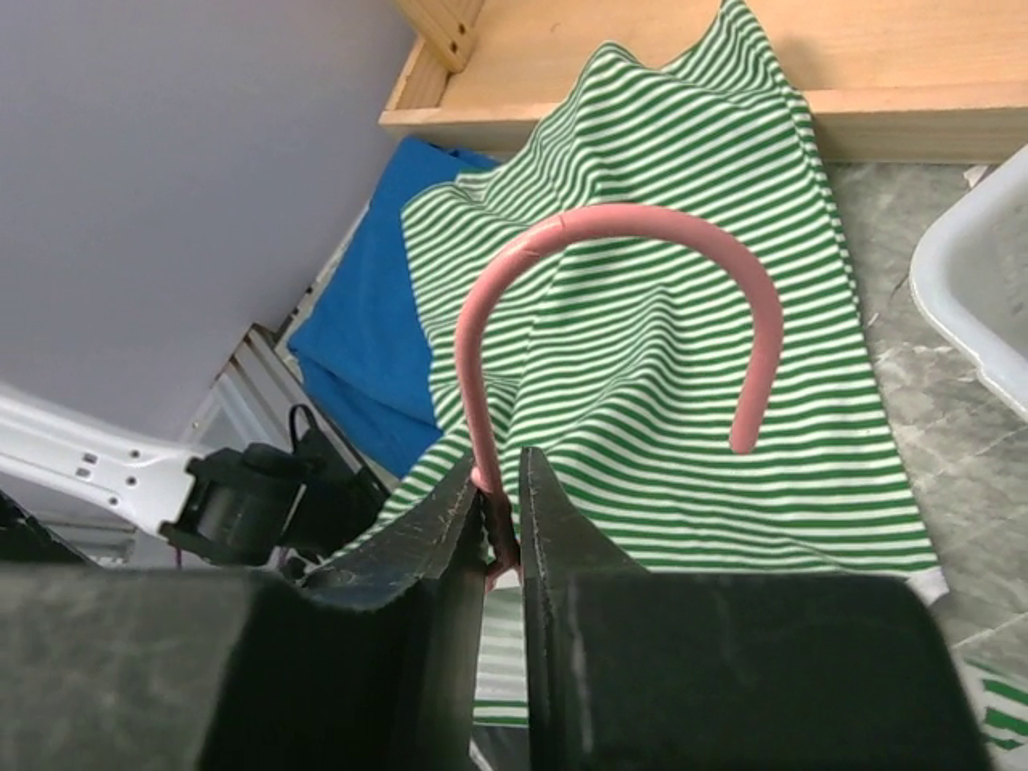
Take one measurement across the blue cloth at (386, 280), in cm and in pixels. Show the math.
Real size ≈ 29.5 cm
Edges: (353, 442), (416, 140)
Size in pixels = √((416 − 353)² + (442 − 140)²) = 309 px
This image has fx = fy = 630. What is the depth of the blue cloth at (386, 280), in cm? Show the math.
Depth = focal length × real size / size in pixels = 630 × 29.5 / 309 = 60.1 cm
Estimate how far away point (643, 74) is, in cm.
43.7
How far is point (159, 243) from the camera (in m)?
0.629
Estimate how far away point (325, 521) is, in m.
0.511
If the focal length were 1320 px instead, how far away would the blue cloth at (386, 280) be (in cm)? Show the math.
Depth = focal length × real size / size in pixels = 1320 × 29.5 / 309 = 126.0 cm
